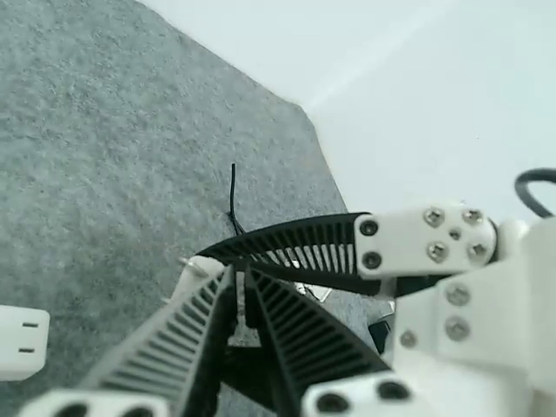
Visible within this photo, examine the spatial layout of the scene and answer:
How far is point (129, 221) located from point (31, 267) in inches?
3.17

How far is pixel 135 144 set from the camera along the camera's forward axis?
0.337 meters

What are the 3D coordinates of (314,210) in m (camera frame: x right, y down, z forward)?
(0.059, 0.001, 0.590)

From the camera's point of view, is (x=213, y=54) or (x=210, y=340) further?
(x=213, y=54)

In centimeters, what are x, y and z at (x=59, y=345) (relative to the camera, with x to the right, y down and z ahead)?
(-11.4, 7.2, 20.8)

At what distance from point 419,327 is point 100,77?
1.113 ft

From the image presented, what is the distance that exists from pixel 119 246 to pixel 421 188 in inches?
20.62

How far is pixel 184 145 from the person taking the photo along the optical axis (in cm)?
39.7

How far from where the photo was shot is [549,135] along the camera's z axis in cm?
56.2

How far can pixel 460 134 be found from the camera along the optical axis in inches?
24.65

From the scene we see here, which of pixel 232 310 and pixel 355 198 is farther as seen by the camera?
pixel 355 198

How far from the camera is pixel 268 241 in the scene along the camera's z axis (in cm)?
14.2

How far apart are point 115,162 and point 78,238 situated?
8.2 centimetres

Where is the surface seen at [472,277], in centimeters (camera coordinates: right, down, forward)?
(5.2, 1.8, 10.3)

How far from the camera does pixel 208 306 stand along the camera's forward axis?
106 millimetres

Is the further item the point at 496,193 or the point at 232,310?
the point at 496,193

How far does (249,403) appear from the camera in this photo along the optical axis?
293 mm

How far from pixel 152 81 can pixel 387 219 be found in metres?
0.351

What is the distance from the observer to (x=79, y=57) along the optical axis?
1.098 feet

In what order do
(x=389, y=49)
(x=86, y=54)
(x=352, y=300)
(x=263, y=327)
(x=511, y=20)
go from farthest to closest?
(x=389, y=49), (x=511, y=20), (x=352, y=300), (x=86, y=54), (x=263, y=327)

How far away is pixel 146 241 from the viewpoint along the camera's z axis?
29.2 cm

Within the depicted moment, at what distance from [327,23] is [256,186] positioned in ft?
0.944

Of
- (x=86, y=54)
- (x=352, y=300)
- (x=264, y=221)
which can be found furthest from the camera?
(x=352, y=300)
